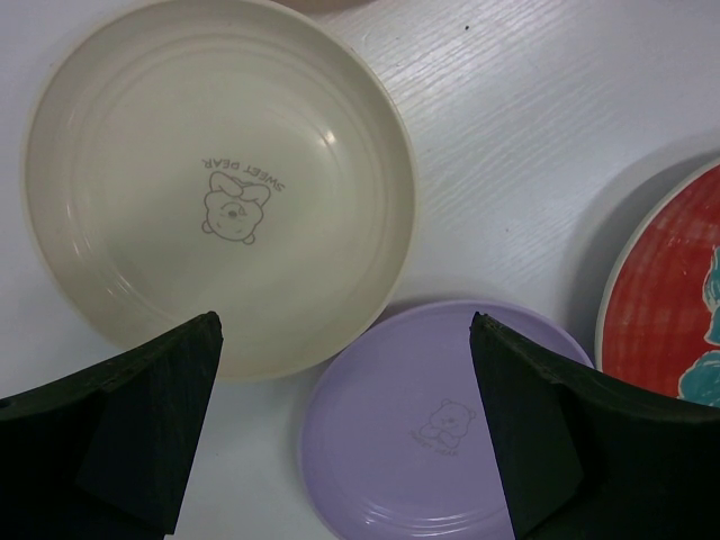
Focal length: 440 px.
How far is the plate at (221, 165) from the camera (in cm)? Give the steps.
True span ≈ 19.5 cm
Edge pixels: (26, 189), (414, 189)
Apparent span = 414 - 26 = 388 px
Depth = focal length * true span / apparent span = 440 * 19.5 / 388 = 22.1 cm
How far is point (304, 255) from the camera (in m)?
0.26
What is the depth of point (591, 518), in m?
0.07
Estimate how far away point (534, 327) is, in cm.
26.8
